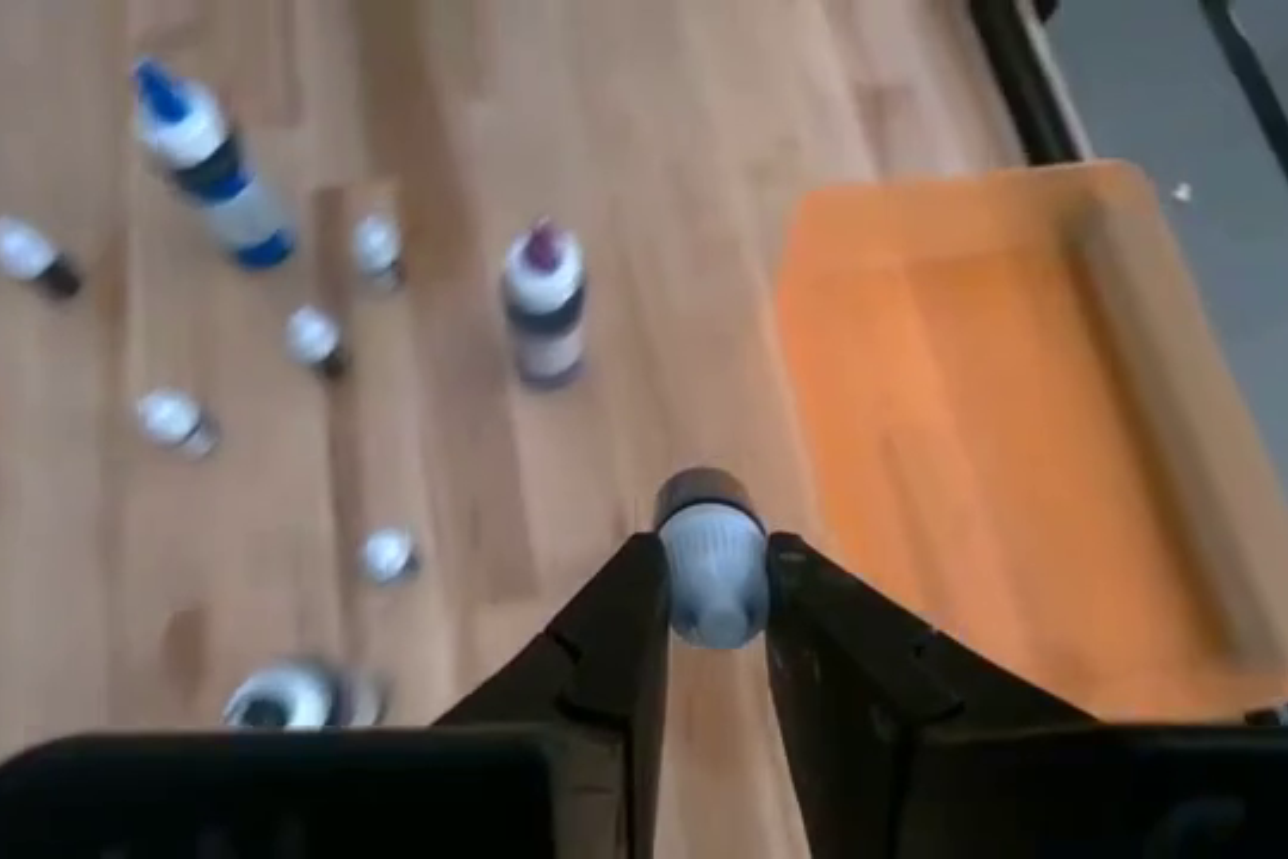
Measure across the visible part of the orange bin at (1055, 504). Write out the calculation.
True size ≈ 19.6 cm
Edge pixels: (836, 544), (1228, 374)
Size in pixels = √((1228 - 836)² + (544 - 374)²) = 427 px
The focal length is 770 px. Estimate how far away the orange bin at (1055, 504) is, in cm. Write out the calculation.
Distance from the camera = focal length · true size / size in pixels = 770 · 19.6 / 427 = 35.3 cm
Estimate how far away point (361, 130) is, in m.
0.412
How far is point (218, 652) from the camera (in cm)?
33.0
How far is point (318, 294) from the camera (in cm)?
38.2
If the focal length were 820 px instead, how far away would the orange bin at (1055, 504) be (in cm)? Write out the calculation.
Distance from the camera = focal length · true size / size in pixels = 820 · 19.6 / 427 = 37.6 cm
